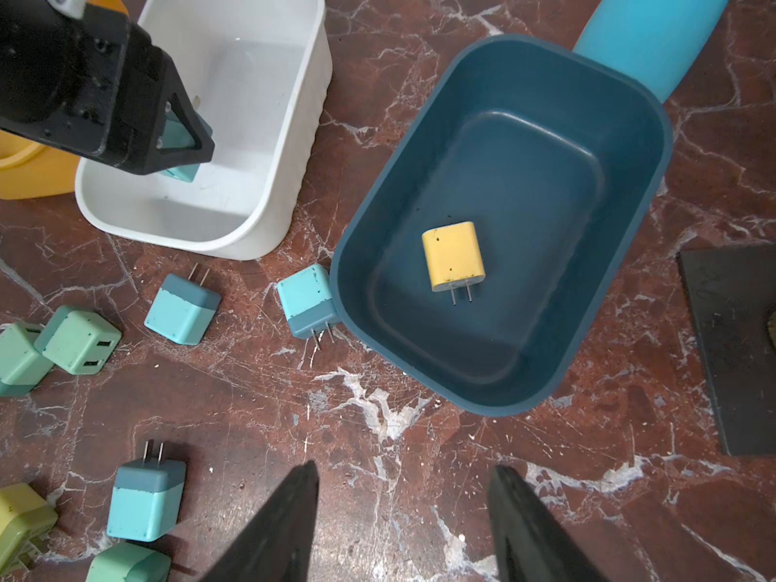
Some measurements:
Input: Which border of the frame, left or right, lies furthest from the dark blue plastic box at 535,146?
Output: left
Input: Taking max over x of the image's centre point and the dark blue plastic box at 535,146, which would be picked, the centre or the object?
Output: the object
